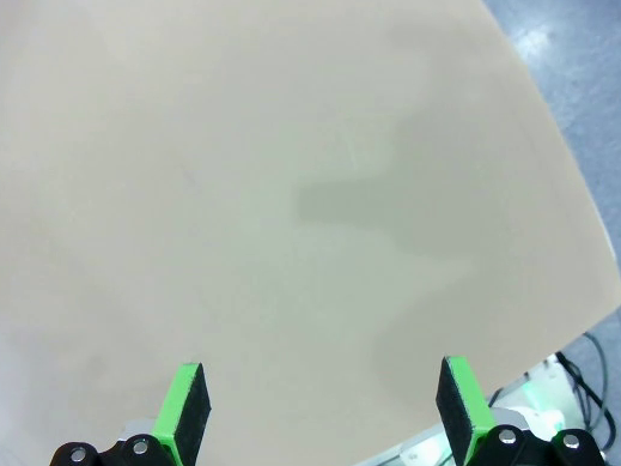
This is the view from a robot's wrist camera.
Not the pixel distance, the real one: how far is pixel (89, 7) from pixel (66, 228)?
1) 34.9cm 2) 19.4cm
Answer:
2)
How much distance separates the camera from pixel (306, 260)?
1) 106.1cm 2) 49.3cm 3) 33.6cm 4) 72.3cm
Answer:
3)
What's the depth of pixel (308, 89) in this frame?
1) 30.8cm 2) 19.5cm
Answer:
1)
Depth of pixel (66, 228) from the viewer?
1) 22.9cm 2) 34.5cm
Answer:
2)
